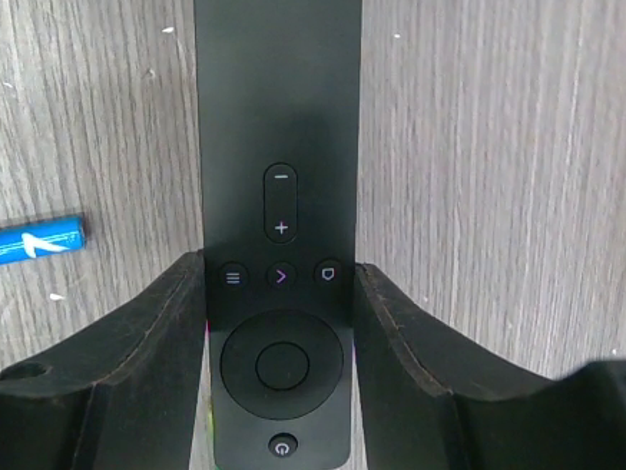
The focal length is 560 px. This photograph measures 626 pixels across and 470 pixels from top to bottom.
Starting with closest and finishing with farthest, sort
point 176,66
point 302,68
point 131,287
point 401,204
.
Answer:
point 302,68, point 176,66, point 131,287, point 401,204

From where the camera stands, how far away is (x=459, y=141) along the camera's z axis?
21.5cm

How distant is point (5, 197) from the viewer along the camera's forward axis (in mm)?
168

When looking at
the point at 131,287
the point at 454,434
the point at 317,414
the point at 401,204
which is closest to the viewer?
the point at 454,434

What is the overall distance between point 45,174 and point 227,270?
3.01 inches

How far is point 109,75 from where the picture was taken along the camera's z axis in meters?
0.166

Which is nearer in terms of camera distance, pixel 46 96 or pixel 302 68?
pixel 302 68

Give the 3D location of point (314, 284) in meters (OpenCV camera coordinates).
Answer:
(0.000, 0.012, 0.139)

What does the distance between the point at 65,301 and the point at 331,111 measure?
0.117m

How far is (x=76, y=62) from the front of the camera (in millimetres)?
161

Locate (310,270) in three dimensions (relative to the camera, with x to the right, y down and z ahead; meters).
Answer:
(-0.001, 0.008, 0.138)

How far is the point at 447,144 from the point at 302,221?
10.1cm

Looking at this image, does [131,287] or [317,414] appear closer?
[317,414]

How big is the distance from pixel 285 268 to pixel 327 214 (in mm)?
17

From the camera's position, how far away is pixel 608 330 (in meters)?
0.280

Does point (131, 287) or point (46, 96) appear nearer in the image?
point (46, 96)

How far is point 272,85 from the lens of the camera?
4.89 inches

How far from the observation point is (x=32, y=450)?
0.162 feet

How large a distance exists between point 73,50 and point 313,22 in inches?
3.20

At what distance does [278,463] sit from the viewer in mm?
154

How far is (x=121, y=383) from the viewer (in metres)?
0.066

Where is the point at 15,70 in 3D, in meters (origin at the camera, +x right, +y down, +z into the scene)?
(-0.087, -0.048, 0.157)

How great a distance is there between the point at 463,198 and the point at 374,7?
3.26 inches
